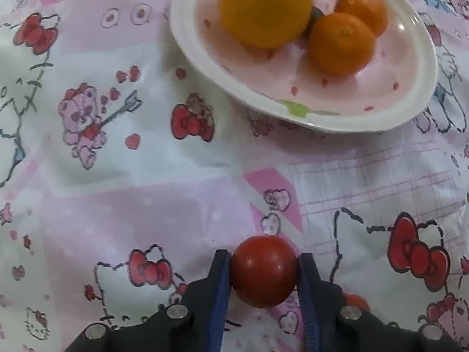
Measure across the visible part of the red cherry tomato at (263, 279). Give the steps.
Real span ≈ 3.3 cm
Endpoints: (263, 235), (263, 308)
Span in the image = 308 − 235 = 73 px
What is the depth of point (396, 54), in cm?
18.4
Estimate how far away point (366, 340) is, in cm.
6.4
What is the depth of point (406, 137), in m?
0.167
